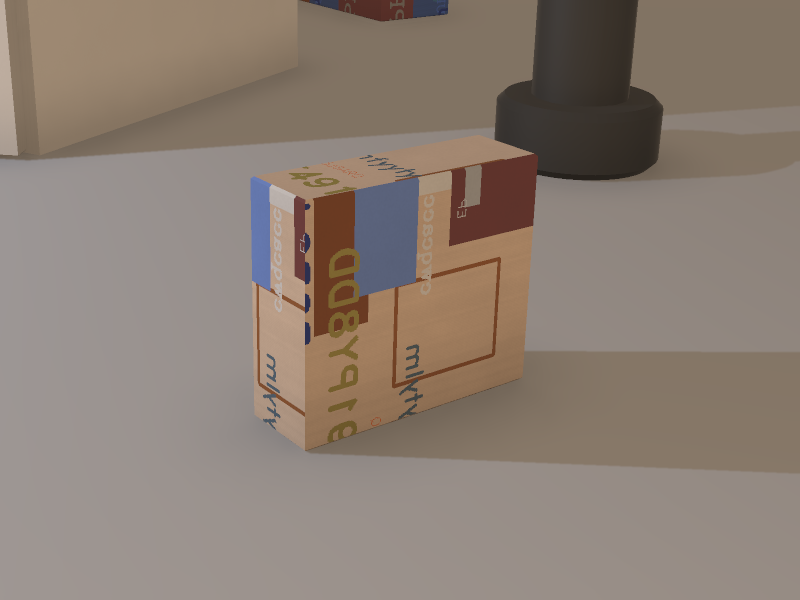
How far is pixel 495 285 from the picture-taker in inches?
16.28

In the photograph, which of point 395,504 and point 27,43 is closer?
point 395,504

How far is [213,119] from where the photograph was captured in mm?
749

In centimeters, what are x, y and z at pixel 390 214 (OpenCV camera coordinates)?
(-0.3, -2.5, 37.6)

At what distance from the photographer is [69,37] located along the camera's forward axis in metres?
0.674

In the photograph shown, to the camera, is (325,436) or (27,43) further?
(27,43)

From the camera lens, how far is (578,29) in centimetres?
64.2

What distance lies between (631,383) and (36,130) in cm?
37.2

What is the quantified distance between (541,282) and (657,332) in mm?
62

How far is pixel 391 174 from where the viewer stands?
38.1 centimetres

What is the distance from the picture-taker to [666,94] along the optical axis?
0.842 m

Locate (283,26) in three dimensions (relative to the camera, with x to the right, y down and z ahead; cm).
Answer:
(-7.9, -18.4, 86.4)

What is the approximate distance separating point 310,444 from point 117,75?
1.289 feet

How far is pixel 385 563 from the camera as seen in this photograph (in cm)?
33.2

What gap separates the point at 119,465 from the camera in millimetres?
375

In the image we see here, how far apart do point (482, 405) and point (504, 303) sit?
34 millimetres

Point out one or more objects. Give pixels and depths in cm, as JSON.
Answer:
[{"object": "box", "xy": [388, 284], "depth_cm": 38.4}]

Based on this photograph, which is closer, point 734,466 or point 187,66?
point 734,466
